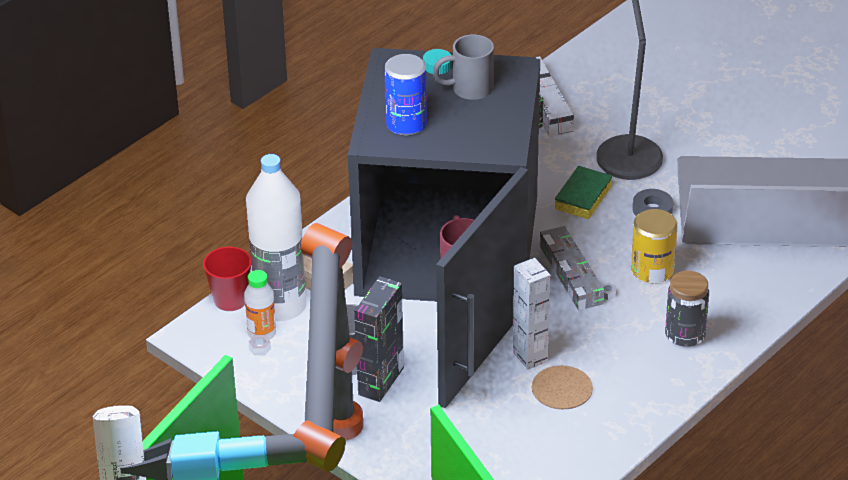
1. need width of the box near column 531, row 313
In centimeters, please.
6 cm
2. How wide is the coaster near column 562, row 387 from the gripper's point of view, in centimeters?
10 cm
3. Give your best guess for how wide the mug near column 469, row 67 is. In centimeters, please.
10 cm
